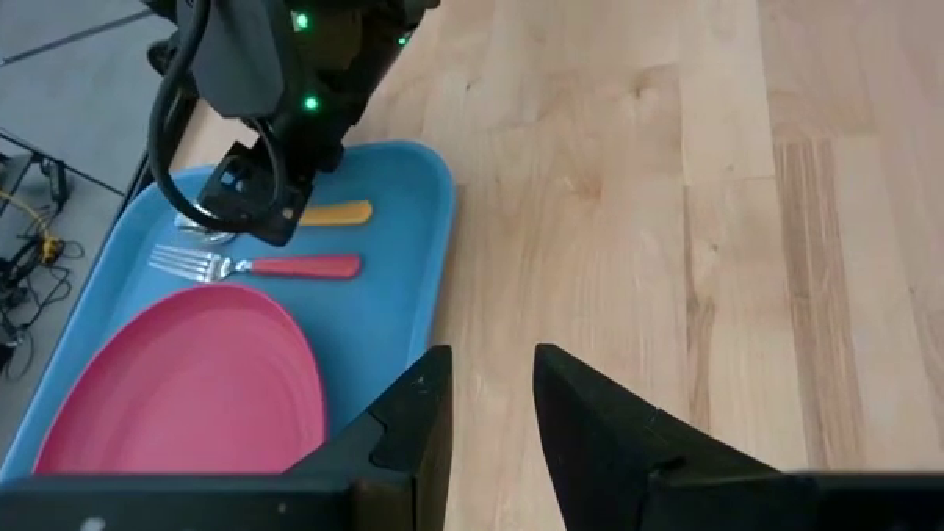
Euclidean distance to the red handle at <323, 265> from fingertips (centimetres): 28.4
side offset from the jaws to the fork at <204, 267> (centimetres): 22.0 to the left
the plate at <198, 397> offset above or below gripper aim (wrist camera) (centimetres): 14.7 down
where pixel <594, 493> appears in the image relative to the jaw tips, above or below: below
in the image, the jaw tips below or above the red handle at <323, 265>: below
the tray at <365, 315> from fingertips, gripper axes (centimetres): 6.7 to the left, 8.1 down, 22.2 forward
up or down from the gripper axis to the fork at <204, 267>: down
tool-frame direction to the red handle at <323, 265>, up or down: down
